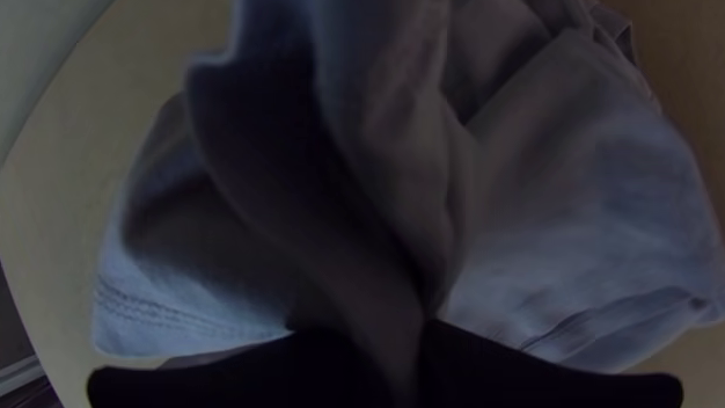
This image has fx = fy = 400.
**Question:** Tell me the distance between the point at 527,110 and the point at 537,205. I need it in cm. Digits only.
**Answer:** 4.3

**Question:** How far away does the point at 93,130 sit from the point where this was shot? I need it in cm. Digits only.
**Answer:** 27.9

**Question:** Report the depth value at the point at 564,70. I need it in cm. Digits only.
**Answer:** 16.1

**Question:** Tell me the distance from the camera to the point at 114,152. I need it in cm. Digits only.
**Answer:** 27.4

**Question:** The point at 459,15 to the point at 659,133, how far? I need it in cm. Digits only.
**Answer:** 11.5

**Question:** Determine whether the point at 527,110 is positioned at a distance of less than 10 centimeters from the camera. (yes/no)
**Answer:** No

**Question:** What is the distance between the camera and the point at 537,205? I need it in cm. Digits only.
**Answer:** 17.0

**Question:** how far away is the point at 459,15 from the camera in this shot
I need it in cm. Digits only.
**Answer:** 16.9

